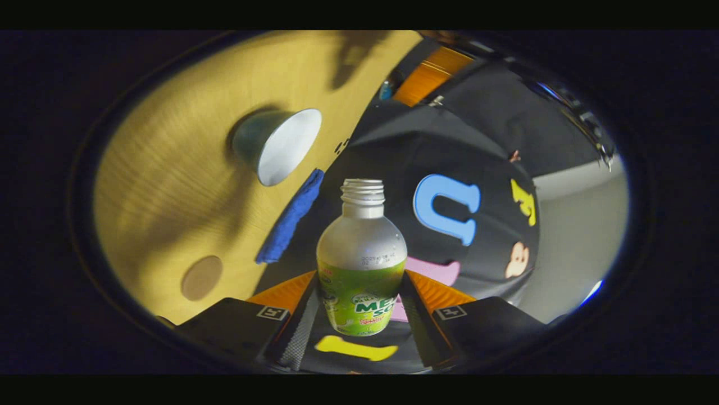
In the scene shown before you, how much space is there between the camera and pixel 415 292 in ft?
0.35

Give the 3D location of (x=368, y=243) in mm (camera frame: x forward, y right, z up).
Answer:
(107, 8, -15)

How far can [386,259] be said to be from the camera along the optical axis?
0.11 meters

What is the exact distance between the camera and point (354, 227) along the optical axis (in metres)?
0.11

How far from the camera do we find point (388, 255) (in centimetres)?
10.8

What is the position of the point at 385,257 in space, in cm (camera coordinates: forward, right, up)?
(10.7, 1.8, -2.5)

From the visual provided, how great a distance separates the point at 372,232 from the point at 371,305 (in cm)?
5.9

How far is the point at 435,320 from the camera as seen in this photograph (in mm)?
72

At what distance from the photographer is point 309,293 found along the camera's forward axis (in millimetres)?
110

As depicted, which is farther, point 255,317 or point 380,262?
point 380,262

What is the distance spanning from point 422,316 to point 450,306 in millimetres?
17

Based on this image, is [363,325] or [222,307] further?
[363,325]

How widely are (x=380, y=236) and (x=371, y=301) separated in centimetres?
5.2

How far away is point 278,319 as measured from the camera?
0.07m

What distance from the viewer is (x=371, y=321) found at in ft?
0.40
